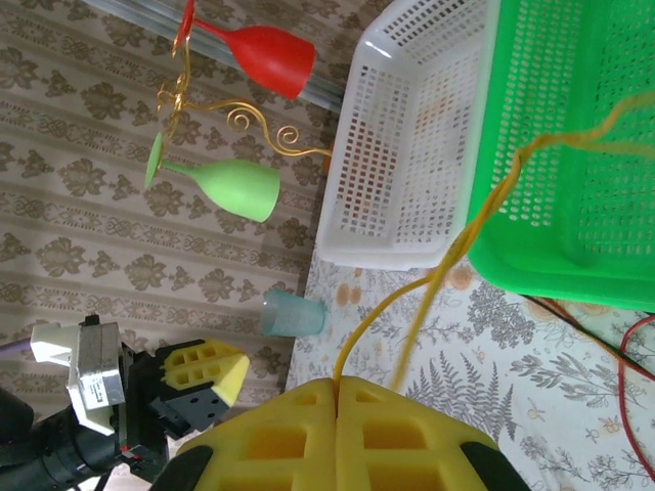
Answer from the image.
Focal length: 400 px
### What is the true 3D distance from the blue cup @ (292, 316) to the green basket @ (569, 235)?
43.4 centimeters

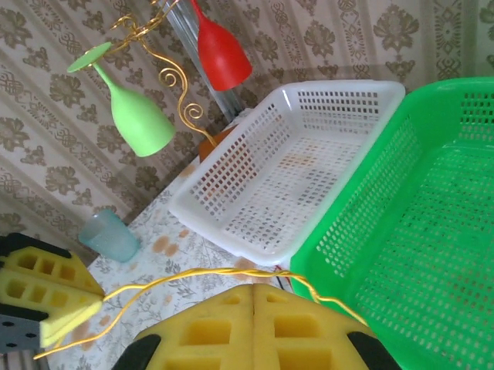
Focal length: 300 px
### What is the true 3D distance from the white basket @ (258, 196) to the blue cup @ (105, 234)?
29.3 centimeters

